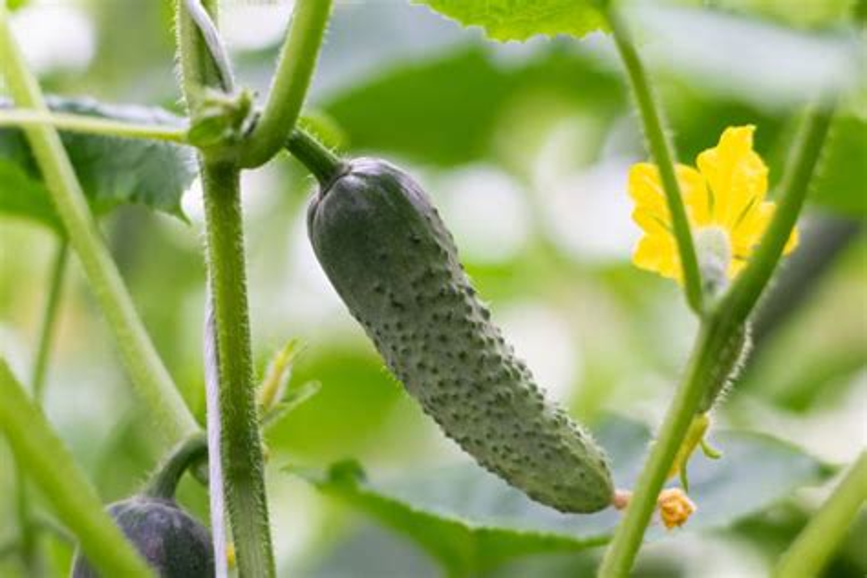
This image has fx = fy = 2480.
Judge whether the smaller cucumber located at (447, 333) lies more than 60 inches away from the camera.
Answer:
no
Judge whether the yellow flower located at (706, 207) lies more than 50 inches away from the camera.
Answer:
no
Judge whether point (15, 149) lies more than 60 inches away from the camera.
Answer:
no
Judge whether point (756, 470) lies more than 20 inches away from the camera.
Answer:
yes
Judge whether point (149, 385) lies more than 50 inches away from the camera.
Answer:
no
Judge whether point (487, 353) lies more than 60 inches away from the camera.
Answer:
no
